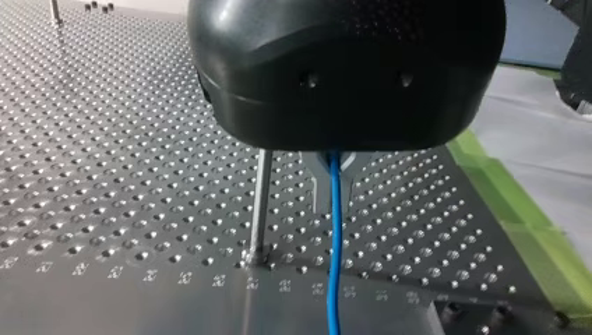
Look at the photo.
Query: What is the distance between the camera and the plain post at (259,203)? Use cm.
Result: about 25.0 centimetres
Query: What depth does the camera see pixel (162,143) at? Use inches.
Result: about 15.2 inches
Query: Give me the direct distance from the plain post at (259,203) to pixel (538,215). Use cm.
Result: about 25.8 centimetres
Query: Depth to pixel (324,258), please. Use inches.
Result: about 11.1 inches
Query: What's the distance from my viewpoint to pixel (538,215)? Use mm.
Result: about 367 millimetres
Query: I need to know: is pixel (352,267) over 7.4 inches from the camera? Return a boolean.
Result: true
